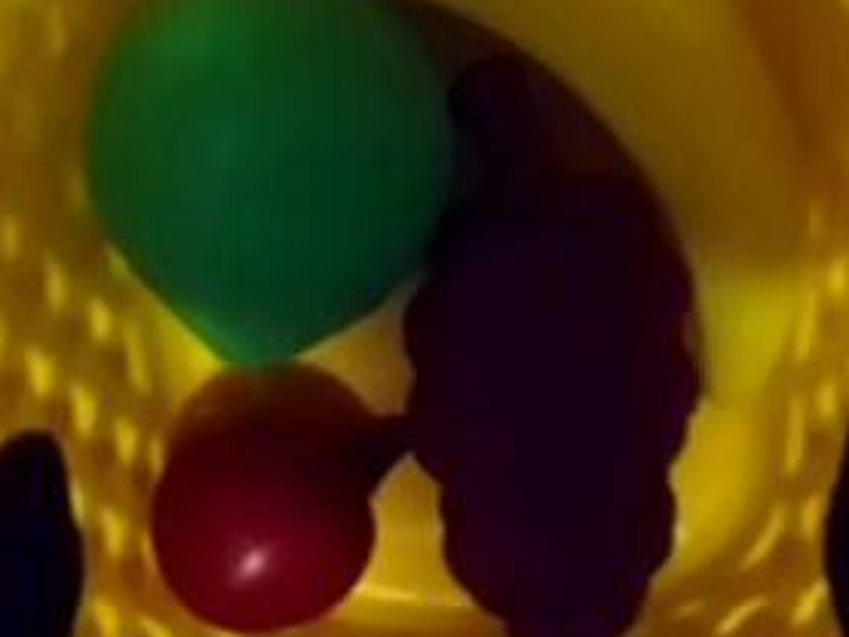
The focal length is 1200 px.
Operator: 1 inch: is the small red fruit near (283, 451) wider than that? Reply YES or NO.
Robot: YES
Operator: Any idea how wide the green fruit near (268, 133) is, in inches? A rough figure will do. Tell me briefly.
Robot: About 2 inches.
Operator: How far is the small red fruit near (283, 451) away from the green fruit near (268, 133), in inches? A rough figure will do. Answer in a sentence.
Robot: It's about 3 inches.
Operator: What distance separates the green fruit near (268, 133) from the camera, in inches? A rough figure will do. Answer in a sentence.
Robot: The green fruit near (268, 133) sits about 7 inches away.
